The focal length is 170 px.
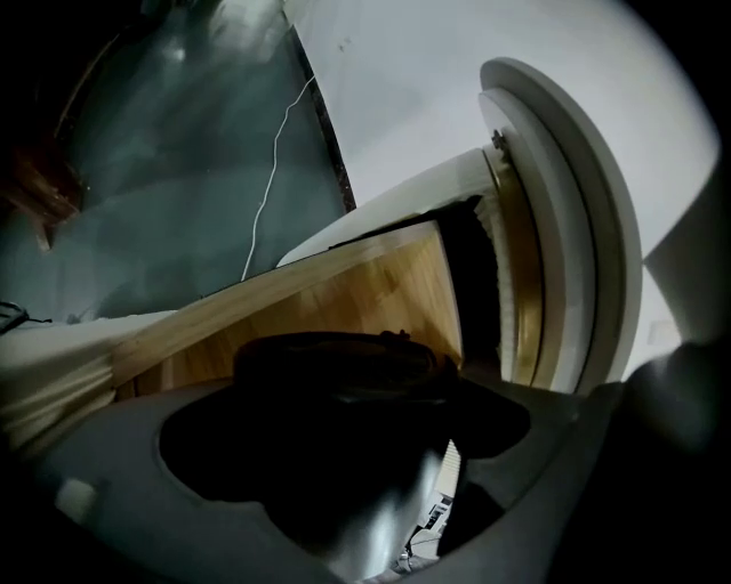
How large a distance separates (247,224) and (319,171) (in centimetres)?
49.7

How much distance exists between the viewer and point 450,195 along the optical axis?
0.149 meters

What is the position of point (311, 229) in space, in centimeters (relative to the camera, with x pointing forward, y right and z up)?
(76.7, -23.7, 28.8)

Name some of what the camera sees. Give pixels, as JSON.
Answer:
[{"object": "black hair dryer", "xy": [342, 383]}, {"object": "light wooden drawer", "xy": [367, 290]}]

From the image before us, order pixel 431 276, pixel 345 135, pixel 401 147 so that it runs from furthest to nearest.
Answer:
pixel 345 135 > pixel 401 147 > pixel 431 276

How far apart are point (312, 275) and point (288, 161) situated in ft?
3.048

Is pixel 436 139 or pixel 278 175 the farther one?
pixel 278 175

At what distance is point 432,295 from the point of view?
240mm

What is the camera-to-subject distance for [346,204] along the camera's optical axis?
0.910 m

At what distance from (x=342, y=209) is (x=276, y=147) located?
0.464 metres

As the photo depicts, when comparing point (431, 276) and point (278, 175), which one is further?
point (278, 175)

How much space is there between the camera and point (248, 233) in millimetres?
576

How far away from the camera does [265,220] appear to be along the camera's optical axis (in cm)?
62.2

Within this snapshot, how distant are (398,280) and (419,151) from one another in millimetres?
664

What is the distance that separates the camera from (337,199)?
87.8 centimetres

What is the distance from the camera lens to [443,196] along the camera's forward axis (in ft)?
0.511

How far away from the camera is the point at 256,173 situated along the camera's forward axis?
0.587 meters

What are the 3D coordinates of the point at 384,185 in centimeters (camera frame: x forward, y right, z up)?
(73.1, 10.6, 49.7)
